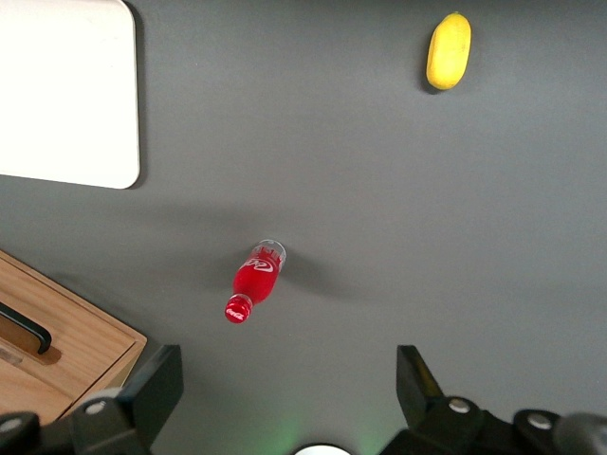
Would you say pixel (379, 440) lies more than 43 centimeters from where the camera is?
=> Yes
Estimate how far from the lens pixel (385, 93) is. Use cm. No need to be exact.
=> Looking through the camera, pixel (385, 93) is about 51 centimeters away.
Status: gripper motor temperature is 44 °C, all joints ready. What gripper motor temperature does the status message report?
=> The gripper motor temperature is reported as 44 °C.
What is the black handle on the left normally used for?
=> It is normally used for pulling something open.
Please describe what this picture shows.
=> A small red bottle lies on a plain grey surface with a yellow fruit-like object, a white panel and part of a wooden unit around it, and black gripper parts show along the bottom edge.
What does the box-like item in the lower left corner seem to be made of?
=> Light brown wood
Using depth, how far is the cabinet located at (82, 354) from pixel (192, 81) in cm? No need to be exact.
=> In the real scene, the cabinet located at (82, 354) and pixel (192, 81) are separated by 44 centimeters, point to point.
